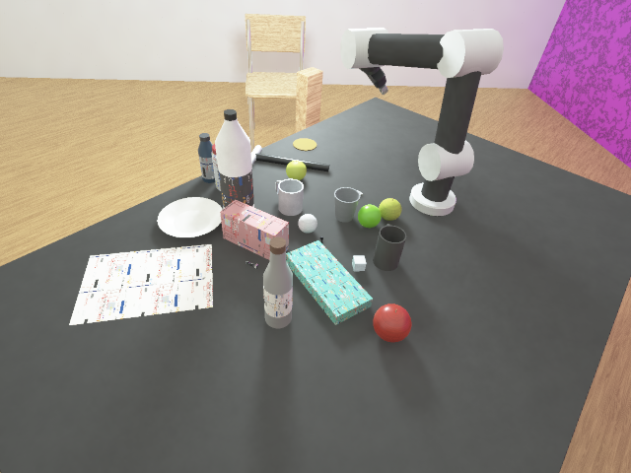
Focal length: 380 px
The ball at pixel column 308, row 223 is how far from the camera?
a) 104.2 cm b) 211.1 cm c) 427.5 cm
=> a
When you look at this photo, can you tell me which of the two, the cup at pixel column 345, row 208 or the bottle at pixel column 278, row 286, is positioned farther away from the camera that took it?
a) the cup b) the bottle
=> a
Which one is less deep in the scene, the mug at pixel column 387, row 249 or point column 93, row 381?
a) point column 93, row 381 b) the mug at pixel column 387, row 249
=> a
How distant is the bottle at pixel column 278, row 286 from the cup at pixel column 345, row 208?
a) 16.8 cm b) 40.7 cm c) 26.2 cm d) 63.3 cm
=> b
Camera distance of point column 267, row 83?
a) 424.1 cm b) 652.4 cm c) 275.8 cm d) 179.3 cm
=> c
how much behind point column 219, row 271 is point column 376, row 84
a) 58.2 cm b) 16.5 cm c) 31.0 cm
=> c
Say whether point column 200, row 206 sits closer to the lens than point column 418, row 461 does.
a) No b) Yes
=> a
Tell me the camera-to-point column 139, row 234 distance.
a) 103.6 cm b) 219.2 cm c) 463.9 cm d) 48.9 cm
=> a
